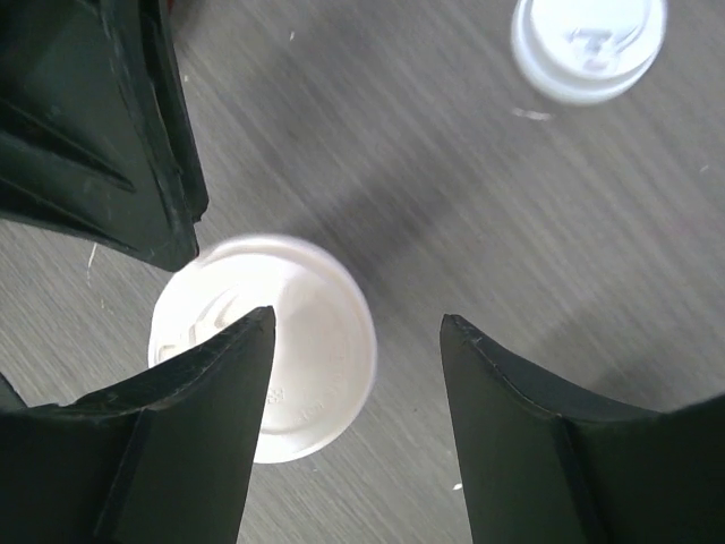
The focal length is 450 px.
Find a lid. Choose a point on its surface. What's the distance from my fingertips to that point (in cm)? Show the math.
Where the fingertips would meet: at (355, 325), depth: about 14.9 cm
Lid: at (595, 39), depth: about 25.9 cm
Forward = object depth - fingertip depth = 25.9 - 14.9 = 11.0 cm
Right of the fingertips: about 13.9 cm
Down from the fingertips: about -15.5 cm
Distance = sqrt(forward^2 + right^2 + down^2) = sqrt(11.0^2 + 13.9^2 + (-15.5)^2) = 23.5 cm
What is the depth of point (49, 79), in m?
0.104
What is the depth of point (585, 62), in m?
0.256
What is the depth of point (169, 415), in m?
0.070
